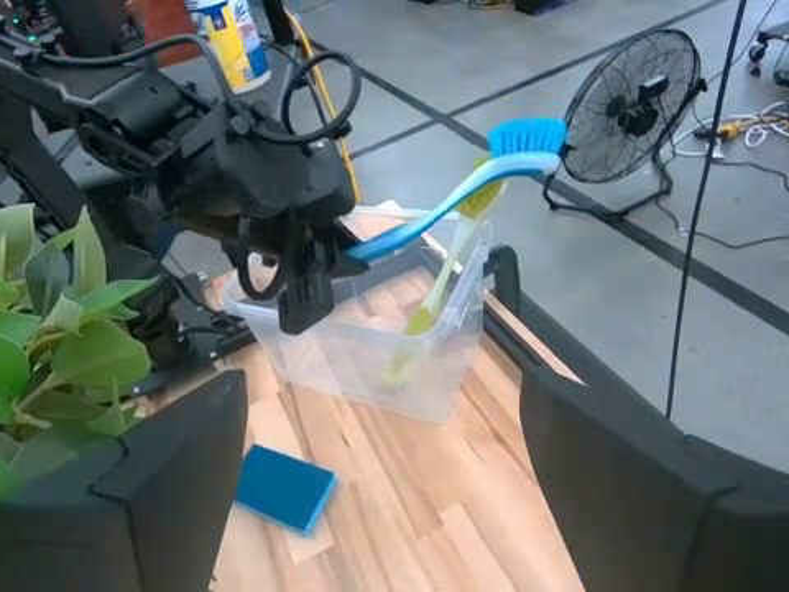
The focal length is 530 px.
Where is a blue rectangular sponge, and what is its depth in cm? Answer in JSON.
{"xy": [285, 487], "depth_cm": 53.1}
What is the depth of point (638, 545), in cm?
7.1
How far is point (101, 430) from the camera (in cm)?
19.0
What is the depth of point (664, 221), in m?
1.87
